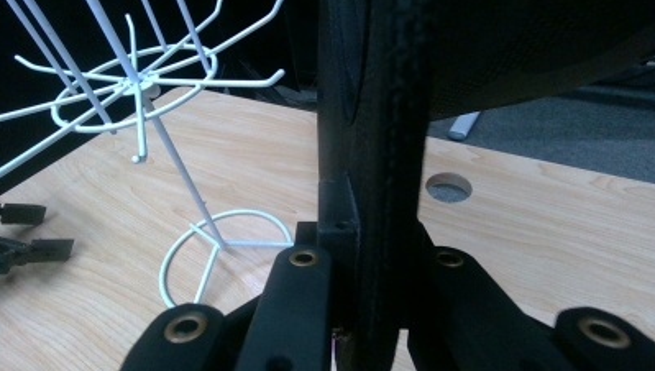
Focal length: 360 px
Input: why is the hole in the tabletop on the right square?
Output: It isn't square, the hole in the tabletop is round.
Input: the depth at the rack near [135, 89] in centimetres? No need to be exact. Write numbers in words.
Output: Twenty-one centimetres.
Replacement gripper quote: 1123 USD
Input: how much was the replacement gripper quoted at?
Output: 1123 USD
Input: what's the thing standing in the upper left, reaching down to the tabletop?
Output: It's a white wire rack with hooked arms and a round base.
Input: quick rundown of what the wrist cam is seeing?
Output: The black gripper is in the foreground, with a large dark object in front of it blocking part of the view. Behind it is a light wood-look table with a metal wire stand on it. Dark carpet is visible past the table's far edge.
